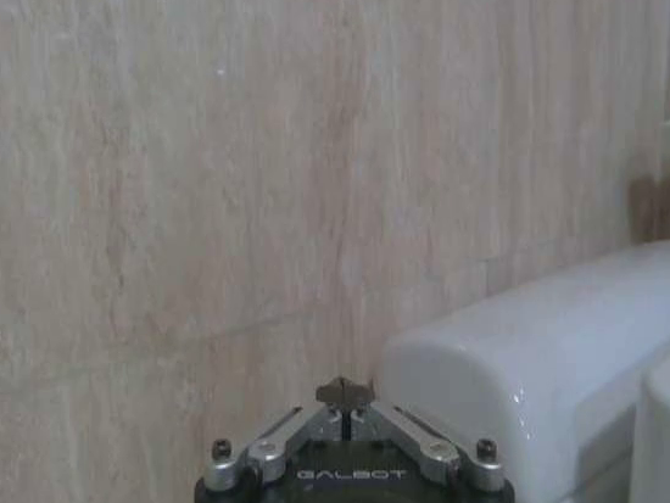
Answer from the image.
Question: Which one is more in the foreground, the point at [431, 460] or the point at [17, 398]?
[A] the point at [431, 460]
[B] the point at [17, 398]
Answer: A

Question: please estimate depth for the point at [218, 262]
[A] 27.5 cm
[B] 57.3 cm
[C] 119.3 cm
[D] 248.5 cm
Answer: A

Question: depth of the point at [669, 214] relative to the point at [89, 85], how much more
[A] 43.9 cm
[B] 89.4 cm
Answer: A

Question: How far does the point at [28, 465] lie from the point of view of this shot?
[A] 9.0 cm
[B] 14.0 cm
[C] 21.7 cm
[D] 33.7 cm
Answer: C

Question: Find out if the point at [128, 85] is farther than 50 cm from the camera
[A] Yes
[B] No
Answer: B

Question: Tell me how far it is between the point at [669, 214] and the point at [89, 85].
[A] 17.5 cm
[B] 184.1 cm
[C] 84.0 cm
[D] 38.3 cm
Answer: C

